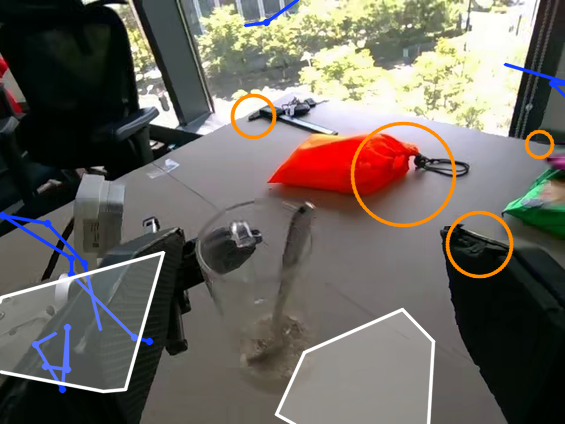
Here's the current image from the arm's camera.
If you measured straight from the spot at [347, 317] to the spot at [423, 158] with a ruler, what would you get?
around 28.9 cm
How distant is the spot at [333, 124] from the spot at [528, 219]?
around 41.4 cm
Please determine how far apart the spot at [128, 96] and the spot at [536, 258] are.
around 121.7 cm
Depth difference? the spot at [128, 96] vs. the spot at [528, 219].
around 71.7 cm
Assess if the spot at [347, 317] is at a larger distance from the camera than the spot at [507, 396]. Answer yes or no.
yes
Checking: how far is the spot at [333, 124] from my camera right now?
around 71.2 cm
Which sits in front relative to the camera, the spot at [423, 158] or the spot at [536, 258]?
the spot at [536, 258]
